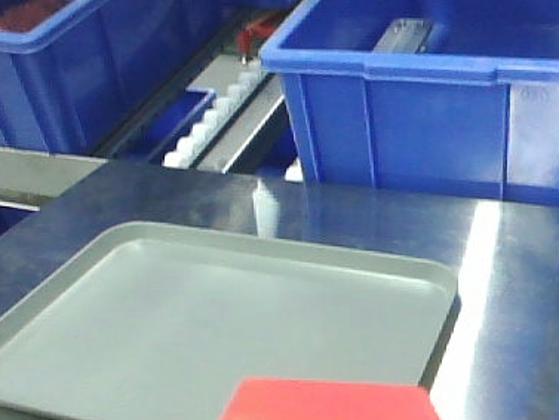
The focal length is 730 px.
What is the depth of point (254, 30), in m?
1.164
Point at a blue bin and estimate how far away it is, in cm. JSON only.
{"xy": [512, 103], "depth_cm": 66.4}
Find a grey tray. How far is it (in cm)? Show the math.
Pixel: (137, 340)
Endpoints: (6, 313), (424, 370)
Apparent span = √((424 − 6)² + (370 − 313)²) = 422 px
Real span ≈ 34.6 cm
Depth = focal length × real span ÷ apparent span = 730 × 34.6 ÷ 422 = 59.9 cm
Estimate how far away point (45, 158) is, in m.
0.909
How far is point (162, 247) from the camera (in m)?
0.698
